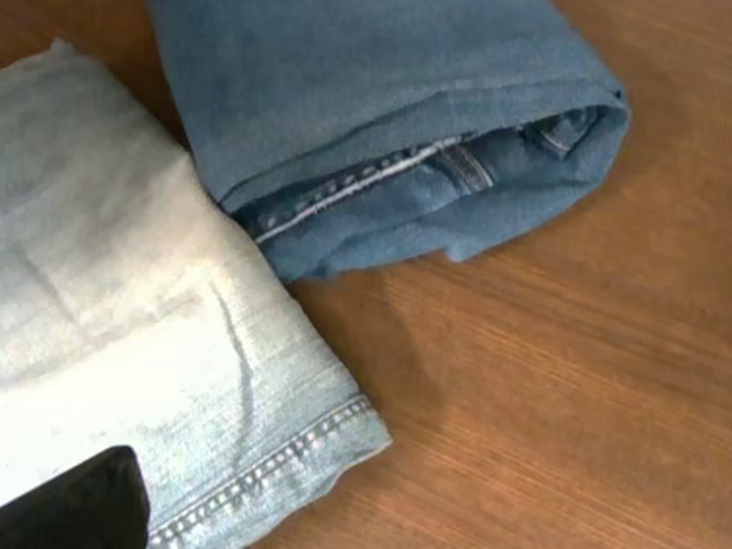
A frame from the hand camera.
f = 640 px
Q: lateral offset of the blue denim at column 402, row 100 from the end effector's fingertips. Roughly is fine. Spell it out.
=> Left: two centimetres
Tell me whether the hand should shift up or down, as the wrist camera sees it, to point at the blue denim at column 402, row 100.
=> Up
